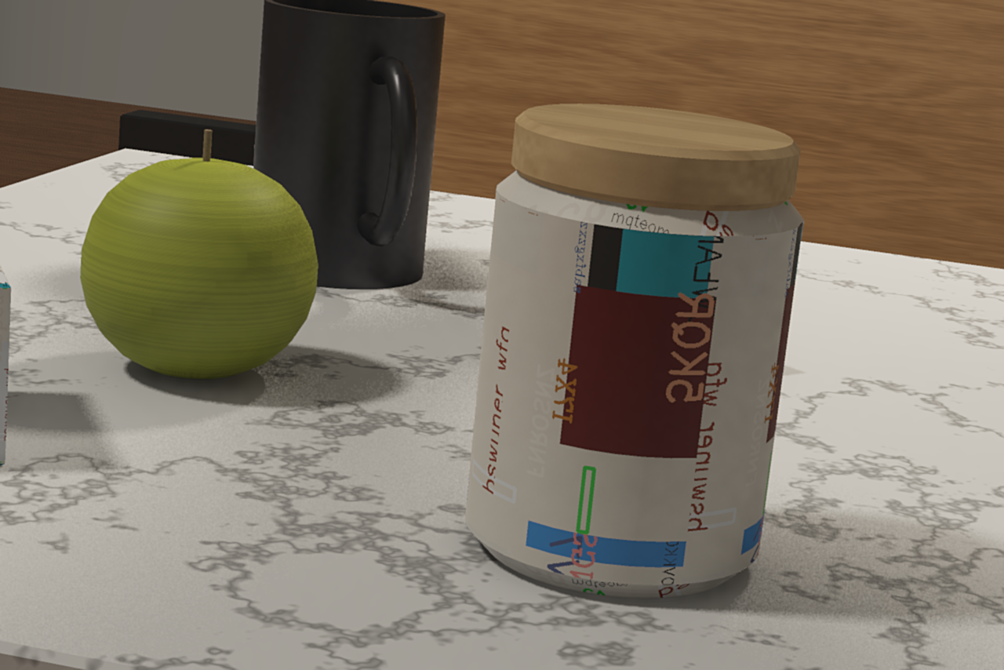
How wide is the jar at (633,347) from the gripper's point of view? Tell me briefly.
Around 0.078 m, I'd say.
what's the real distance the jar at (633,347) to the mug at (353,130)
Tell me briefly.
Just about 0.329 m.
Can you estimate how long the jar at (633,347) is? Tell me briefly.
0.130 m end to end.
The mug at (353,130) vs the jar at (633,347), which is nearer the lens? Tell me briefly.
Closer: the jar
